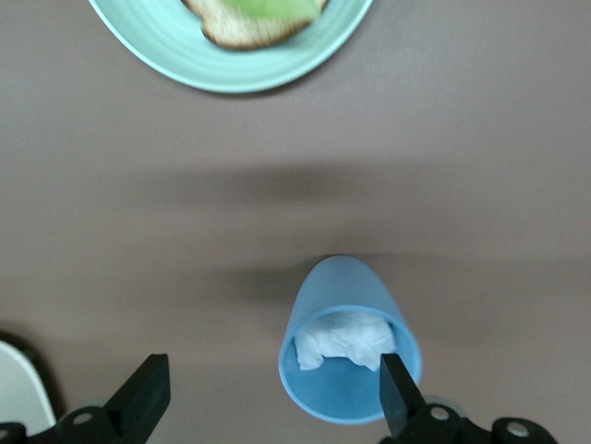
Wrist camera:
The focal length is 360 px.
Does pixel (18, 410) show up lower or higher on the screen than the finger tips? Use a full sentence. In the image, pixel (18, 410) appears lower than the finger tips.
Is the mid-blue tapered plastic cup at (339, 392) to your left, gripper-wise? No.
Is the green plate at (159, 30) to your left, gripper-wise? Yes.
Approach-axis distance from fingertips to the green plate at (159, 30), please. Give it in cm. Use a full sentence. Looking down the gripper's axis, the fingertips are behind the green plate at (159, 30) by 9.2 cm.
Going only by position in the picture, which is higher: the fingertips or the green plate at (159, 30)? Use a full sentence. The green plate at (159, 30) is higher in the picture.
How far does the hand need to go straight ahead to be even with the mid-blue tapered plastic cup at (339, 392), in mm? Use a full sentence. The mid-blue tapered plastic cup at (339, 392) lies ahead of the gripper tips, along the gripper axis, by 62 mm.
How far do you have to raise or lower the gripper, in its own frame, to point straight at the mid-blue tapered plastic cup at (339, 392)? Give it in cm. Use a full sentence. The TCP, moving up or down in the end effector's frame to center on the mid-blue tapered plastic cup at (339, 392), needs to go 5.1 cm down.
